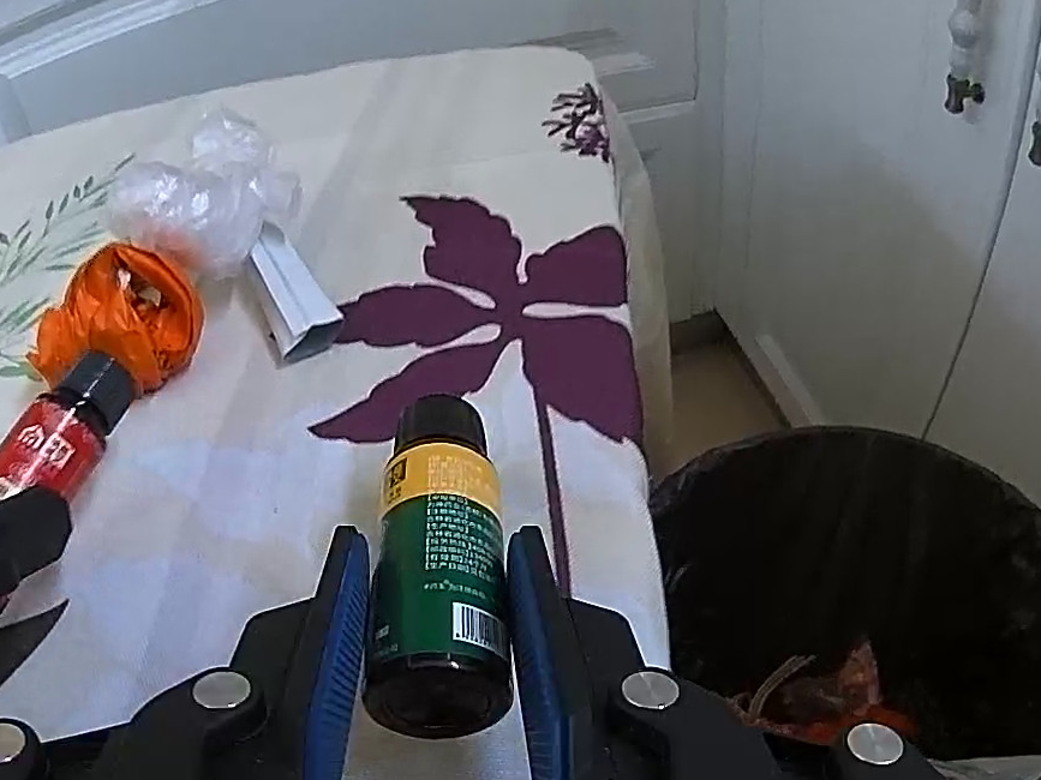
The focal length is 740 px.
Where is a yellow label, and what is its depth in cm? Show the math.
Location: (434, 467)
Edge pixels: (384, 477), (496, 477)
Apparent size = 496 - 384 = 112 px
True size ≈ 2.1 cm
Distance = focal length · true size / apparent size = 740 · 2.1 / 112 = 13.9 cm
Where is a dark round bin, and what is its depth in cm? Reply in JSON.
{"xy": [813, 544], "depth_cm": 38.4}
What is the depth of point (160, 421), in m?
0.205
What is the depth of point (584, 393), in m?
0.183
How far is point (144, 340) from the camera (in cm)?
19.8
